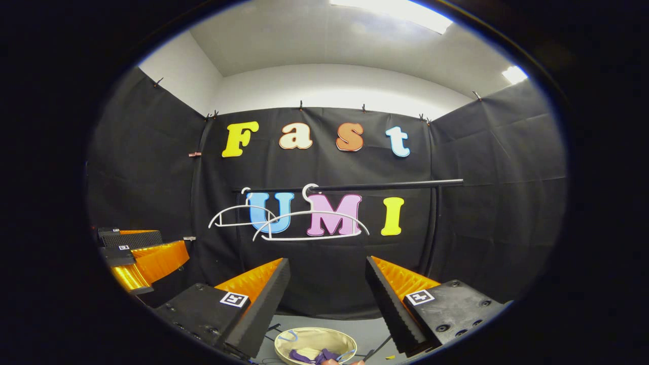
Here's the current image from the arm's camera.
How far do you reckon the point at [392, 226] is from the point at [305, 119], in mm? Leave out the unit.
1062
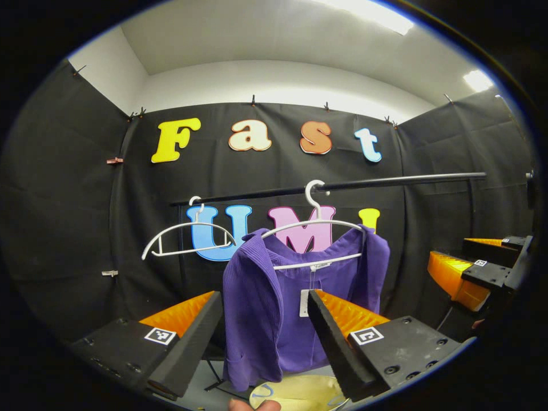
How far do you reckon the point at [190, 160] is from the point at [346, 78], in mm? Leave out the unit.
1775
